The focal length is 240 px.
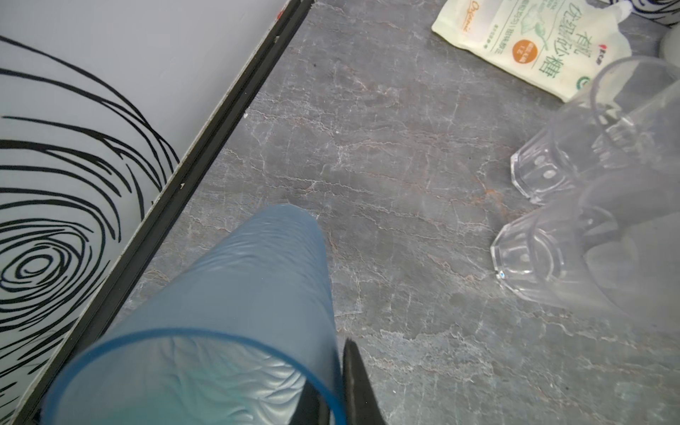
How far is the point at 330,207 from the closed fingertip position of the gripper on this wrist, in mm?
148

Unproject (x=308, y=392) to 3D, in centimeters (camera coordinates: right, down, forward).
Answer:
(-0.8, 4.6, 6.7)

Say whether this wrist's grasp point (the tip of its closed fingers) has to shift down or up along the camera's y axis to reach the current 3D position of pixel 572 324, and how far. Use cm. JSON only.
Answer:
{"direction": "down", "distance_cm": 3.7}

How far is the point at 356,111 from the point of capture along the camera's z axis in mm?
254

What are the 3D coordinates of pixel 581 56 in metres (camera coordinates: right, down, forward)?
(0.260, -0.160, 0.255)

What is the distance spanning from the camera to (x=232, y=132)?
24.7 cm

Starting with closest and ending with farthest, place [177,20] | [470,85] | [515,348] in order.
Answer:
1. [515,348]
2. [177,20]
3. [470,85]

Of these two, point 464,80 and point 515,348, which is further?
point 464,80

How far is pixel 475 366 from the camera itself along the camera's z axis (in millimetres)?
199

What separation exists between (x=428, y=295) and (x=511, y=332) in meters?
0.076

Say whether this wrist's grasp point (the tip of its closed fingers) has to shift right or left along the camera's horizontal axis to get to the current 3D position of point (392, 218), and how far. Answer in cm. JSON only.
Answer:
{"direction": "right", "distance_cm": 5.3}

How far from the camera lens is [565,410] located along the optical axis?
192 mm

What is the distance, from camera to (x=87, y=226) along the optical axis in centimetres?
22.3

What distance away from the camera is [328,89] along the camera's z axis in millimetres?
260

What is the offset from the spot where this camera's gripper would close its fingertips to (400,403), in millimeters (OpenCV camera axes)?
(51, 91, 98)

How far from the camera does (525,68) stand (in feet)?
0.845

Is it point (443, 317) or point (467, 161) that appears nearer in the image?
point (443, 317)

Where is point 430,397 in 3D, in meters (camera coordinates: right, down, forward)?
(0.075, 0.138, 0.193)

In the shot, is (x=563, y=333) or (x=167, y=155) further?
(x=167, y=155)

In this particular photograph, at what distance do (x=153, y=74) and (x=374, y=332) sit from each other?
300mm

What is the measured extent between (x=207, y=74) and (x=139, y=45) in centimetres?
7.4

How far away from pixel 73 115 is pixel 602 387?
1.546ft

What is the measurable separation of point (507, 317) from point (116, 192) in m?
0.384

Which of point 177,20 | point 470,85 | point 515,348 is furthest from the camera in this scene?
point 470,85

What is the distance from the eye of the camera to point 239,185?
234 millimetres

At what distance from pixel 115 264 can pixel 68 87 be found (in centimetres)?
17.0

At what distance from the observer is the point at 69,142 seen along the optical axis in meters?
0.189
